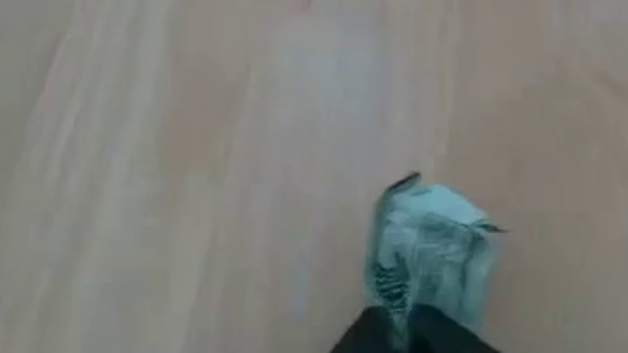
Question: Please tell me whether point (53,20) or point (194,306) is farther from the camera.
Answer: point (53,20)

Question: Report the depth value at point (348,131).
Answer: 12.5 centimeters

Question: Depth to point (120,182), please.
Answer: 12.5 centimeters

